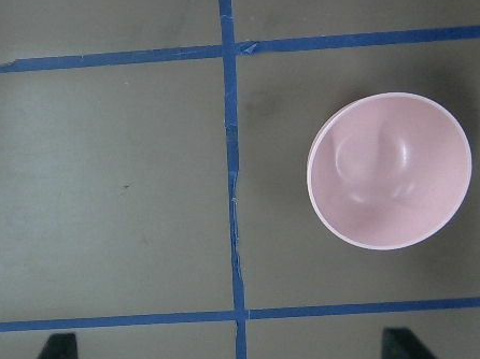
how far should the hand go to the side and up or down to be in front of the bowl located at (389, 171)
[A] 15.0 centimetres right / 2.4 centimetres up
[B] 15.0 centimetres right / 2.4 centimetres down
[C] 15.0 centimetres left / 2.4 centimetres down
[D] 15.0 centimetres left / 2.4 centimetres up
[A]
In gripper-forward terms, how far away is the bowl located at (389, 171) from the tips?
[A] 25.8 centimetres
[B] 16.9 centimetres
[A]
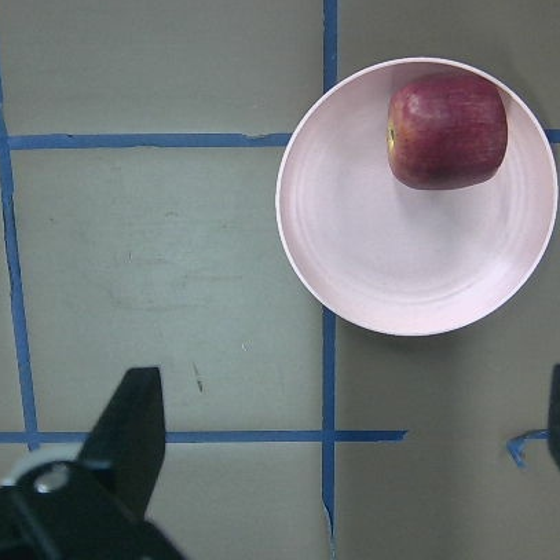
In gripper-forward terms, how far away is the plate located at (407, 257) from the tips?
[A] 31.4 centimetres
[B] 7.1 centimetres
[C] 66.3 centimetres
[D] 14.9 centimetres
[A]
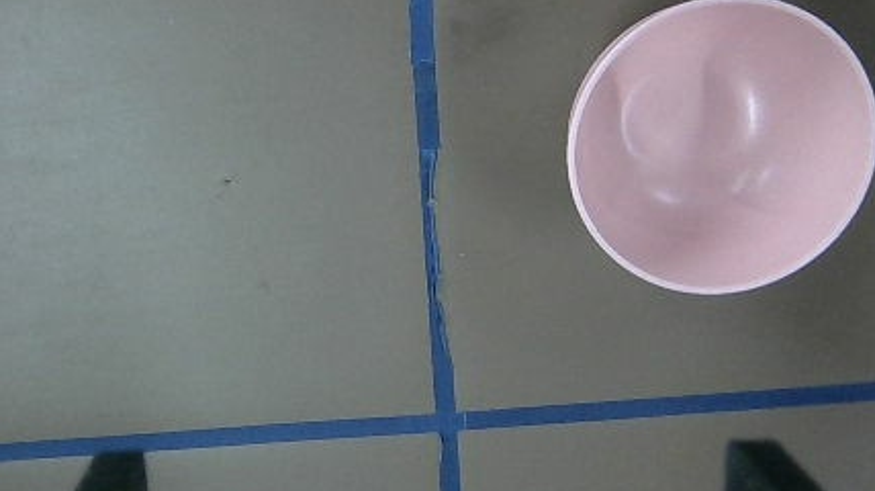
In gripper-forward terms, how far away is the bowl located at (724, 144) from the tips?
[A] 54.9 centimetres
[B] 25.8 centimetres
[B]
